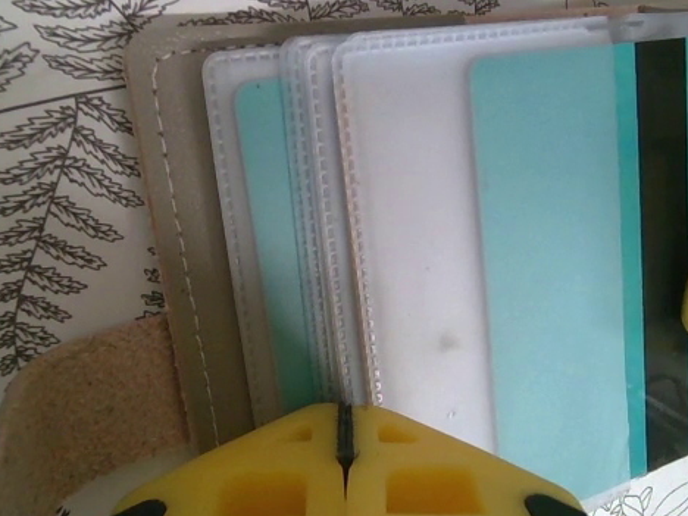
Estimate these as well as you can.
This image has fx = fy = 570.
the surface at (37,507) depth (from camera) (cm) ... 8
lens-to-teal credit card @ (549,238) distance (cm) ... 10
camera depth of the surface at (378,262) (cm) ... 9
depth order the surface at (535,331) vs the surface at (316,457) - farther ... surface at (535,331)
